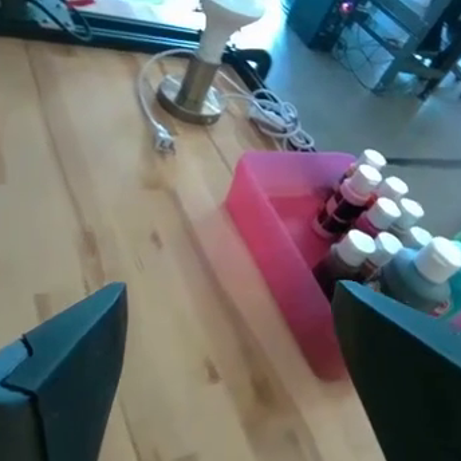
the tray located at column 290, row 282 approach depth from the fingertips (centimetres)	28
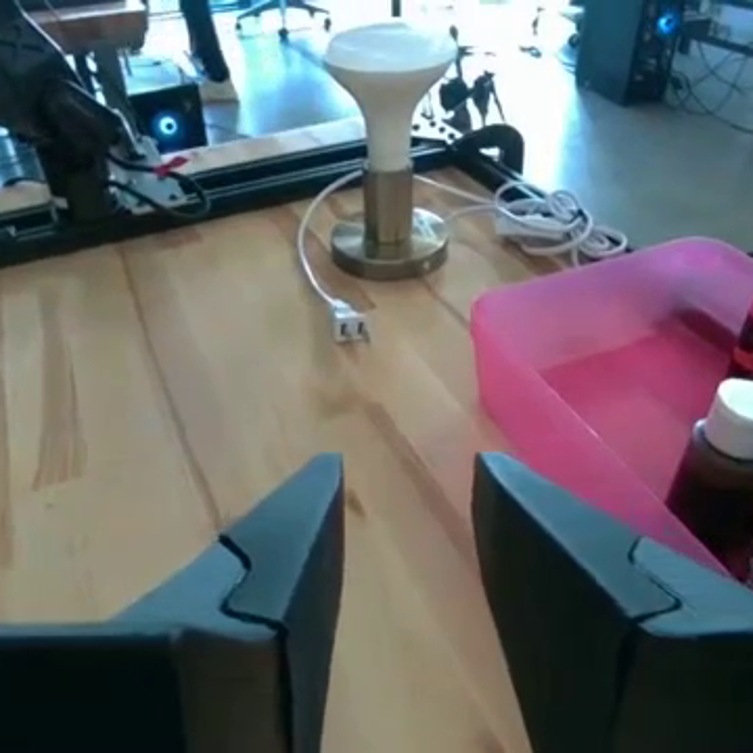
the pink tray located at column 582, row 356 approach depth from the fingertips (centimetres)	33
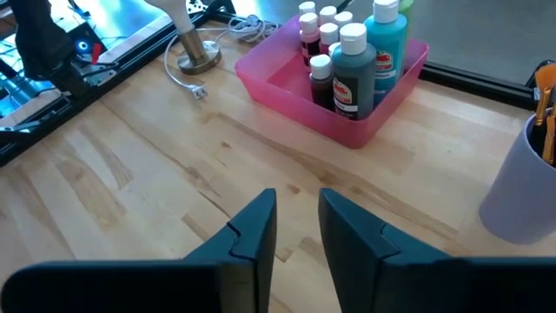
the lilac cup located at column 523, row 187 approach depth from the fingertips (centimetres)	11
